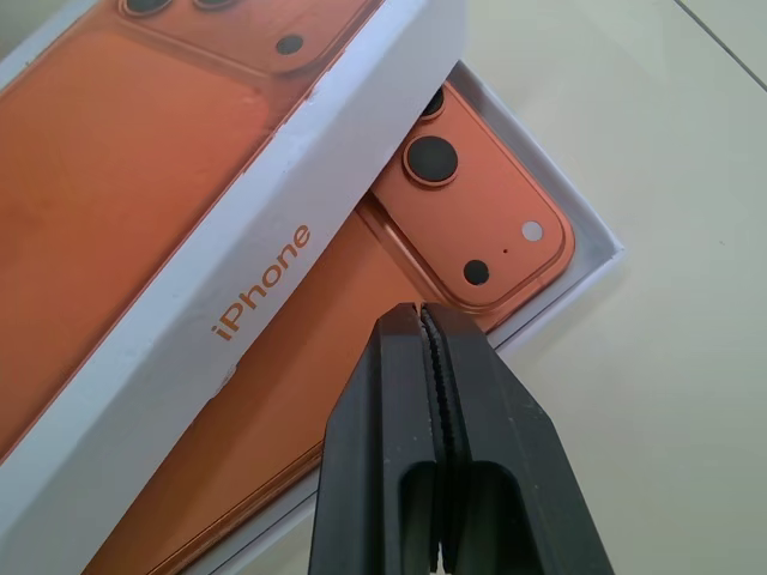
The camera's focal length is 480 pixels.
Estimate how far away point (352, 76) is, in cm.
9.5
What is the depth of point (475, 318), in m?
0.119
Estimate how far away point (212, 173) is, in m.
0.093
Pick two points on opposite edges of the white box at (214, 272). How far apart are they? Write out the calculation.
Actual span ≈ 2.3 cm
Endpoints: (180, 247), (272, 316)
Span in pixels = √((272 − 180)² + (316 − 247)²) = 115 px
